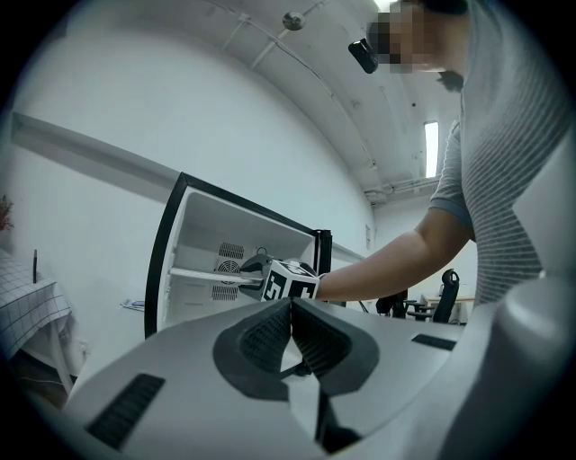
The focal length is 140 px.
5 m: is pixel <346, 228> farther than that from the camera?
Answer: no
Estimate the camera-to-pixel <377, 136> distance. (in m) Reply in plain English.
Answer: It's 1.71 m away.
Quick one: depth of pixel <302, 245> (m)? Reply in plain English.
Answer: Roughly 0.45 m from the viewpoint.
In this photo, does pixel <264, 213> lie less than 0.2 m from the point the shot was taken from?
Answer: no
